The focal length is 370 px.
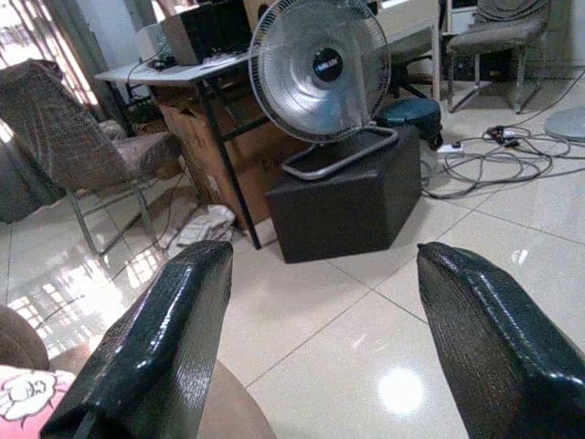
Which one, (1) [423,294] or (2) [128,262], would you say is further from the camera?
(2) [128,262]

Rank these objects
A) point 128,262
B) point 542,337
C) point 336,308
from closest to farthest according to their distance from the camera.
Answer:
point 542,337
point 336,308
point 128,262

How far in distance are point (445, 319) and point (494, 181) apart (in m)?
1.511

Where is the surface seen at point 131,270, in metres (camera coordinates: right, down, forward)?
(-0.646, 0.198, 1.465)

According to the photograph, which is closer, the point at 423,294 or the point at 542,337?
the point at 542,337

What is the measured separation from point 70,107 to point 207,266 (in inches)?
53.98

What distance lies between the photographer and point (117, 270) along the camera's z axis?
58.52 inches

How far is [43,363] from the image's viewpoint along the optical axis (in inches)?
27.56

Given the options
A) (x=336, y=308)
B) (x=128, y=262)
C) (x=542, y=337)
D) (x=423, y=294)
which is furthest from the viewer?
(x=128, y=262)

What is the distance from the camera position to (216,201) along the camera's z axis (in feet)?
5.282

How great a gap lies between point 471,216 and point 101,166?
1325mm

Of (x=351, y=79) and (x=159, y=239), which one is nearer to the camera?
(x=351, y=79)

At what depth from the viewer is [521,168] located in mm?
1431

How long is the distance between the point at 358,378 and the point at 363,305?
222mm

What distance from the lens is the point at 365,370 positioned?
2.988 feet

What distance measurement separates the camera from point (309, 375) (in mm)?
932

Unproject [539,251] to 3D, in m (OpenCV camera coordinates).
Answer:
(0.709, 0.093, 1.082)

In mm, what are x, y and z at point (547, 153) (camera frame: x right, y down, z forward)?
(996, -265, 1475)

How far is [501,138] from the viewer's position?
1.609 metres

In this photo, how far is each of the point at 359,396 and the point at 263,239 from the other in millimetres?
713

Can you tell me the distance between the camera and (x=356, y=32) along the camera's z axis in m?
1.110

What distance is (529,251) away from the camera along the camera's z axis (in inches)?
42.92

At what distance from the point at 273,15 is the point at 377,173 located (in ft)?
1.748
